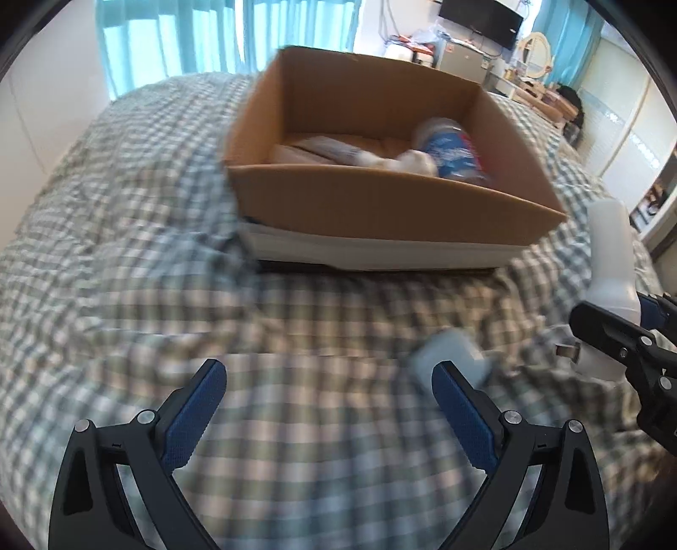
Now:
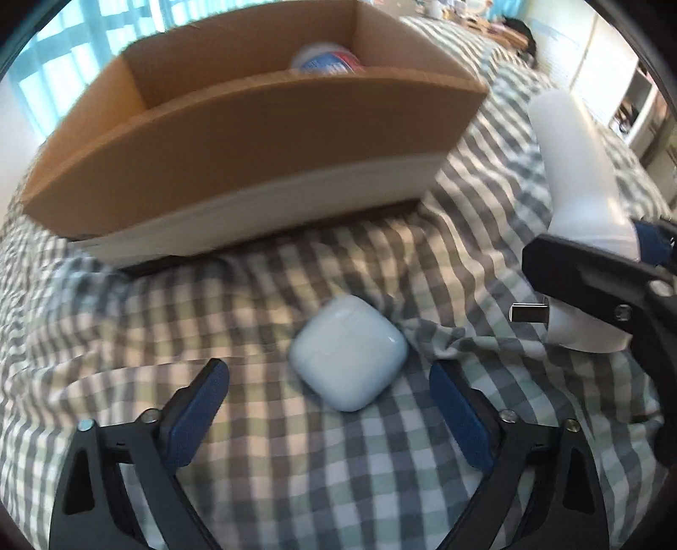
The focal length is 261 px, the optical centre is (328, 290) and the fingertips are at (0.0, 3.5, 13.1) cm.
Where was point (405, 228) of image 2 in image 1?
[485, 288]
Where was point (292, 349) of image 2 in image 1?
[411, 359]
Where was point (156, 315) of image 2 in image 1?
[301, 312]
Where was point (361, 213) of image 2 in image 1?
[458, 270]
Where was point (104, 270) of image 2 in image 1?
[235, 255]
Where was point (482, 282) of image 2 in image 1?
[529, 334]
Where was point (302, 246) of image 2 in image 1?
[424, 286]
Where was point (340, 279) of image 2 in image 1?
[448, 315]
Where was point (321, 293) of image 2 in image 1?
[435, 322]
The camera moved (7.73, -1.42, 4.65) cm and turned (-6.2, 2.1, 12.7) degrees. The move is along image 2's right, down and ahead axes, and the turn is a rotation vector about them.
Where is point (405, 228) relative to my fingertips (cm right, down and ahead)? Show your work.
Same point in image 1: (485, 288)
Lens distortion: too large to triangulate
Depth: about 15.6 cm
Right of the camera: about 4.9 cm
Down from the camera: about -3.9 cm
Offset = (right, down, depth) - fingertips = (4.9, -3.9, 15.6) - (0.0, 3.5, 13.1) = (4.9, -7.4, 2.5) cm
Is that point where the fingertips would close? no
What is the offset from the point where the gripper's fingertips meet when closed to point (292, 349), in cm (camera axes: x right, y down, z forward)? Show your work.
Same point in image 1: (411, 359)
Lens distortion: too large to triangulate
Depth: about 12.4 cm
Right of the camera = (x - centre x) * depth / focal length = (292 - 328) * 12.4 / 261 = -1.7 cm
Down from the camera = (y - centre y) * depth / focal length = (349 - 290) * 12.4 / 261 = 2.8 cm
Offset = (right, down, depth) - fingertips = (-1.7, 2.8, 12.4) - (0.0, 3.5, 13.1) = (-1.7, -0.7, -0.7) cm
Is that point where the fingertips would close? yes
